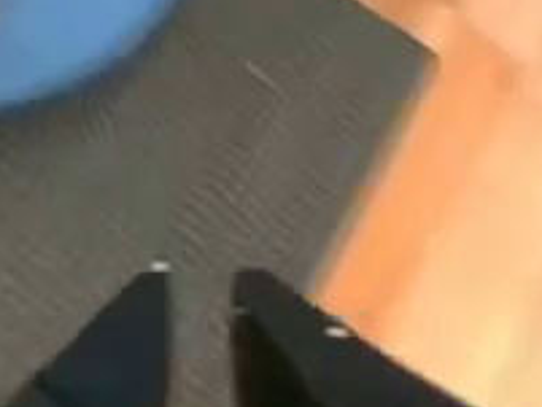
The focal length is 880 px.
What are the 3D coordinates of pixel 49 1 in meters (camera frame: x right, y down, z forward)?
(-0.080, -0.073, 0.306)

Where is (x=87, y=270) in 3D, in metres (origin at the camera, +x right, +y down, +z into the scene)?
(-0.062, 0.023, 0.291)

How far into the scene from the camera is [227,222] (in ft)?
1.040

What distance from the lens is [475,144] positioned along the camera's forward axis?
1.222ft

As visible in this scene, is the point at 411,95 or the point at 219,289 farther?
the point at 411,95

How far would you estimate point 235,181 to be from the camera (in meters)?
0.324

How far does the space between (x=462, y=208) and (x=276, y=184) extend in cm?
7.8

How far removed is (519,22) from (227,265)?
0.613 ft

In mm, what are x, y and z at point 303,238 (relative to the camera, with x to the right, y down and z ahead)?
(10, 13, 327)

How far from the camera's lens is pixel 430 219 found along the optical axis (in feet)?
1.152

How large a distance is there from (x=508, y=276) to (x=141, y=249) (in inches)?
5.73

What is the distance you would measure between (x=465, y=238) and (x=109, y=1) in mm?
164

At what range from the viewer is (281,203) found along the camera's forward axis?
328 millimetres

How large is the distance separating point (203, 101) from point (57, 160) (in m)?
0.062

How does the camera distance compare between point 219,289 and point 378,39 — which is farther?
point 378,39

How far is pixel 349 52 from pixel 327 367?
295 millimetres

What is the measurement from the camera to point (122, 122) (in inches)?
12.37

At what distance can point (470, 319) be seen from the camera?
34.3cm

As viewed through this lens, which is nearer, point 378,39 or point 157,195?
point 157,195

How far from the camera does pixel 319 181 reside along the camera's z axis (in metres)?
0.338

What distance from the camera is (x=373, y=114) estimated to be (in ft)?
1.173
